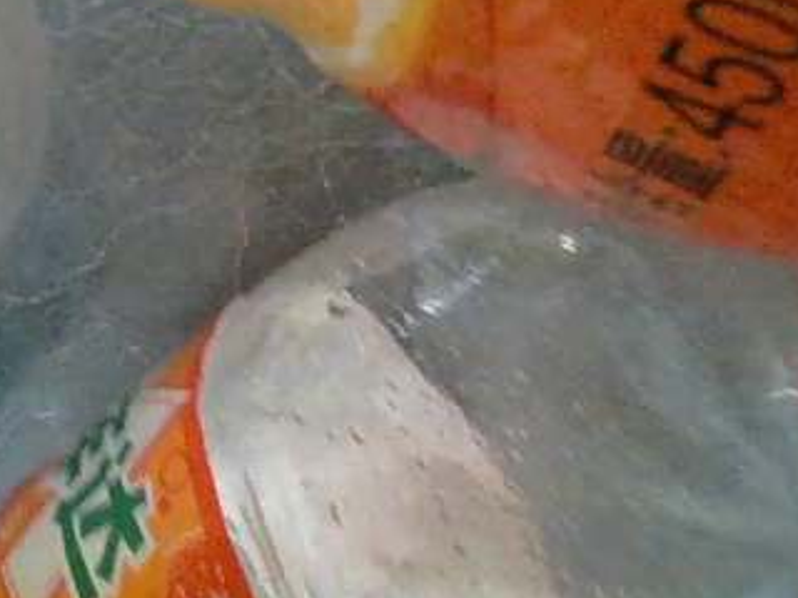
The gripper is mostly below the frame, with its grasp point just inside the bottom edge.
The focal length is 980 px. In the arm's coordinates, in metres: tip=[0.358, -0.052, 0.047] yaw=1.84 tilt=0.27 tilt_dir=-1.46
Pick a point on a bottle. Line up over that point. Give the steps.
Bottle: at (460, 507)
Where the gripper would land: (384, 571)
Error right in the picture ≈ 0.009 m
Error up in the picture ≈ 0.017 m
Picture right, in the arm's axes = (cos(yaw), sin(yaw)) = (cos(1.84), sin(1.84)) = (-0.266, 0.964)
Picture up, in the arm's axes = (-sin(yaw), cos(yaw)) = (-0.964, -0.266)
Move = error right * picture right + error up * picture up = 0.009 * (-0.266, 0.964) + 0.017 * (-0.964, -0.266) = (-0.019, 0.004) m
New position = tip + move = (0.358, -0.052) + (-0.019, 0.004) = (0.339, -0.048) m
Length of the move = sqrt((-0.019)^2 + 0.004^2) = 0.019 m
Lined up before the move (within 0.02 m)? 0.019 < 0.02, so yes
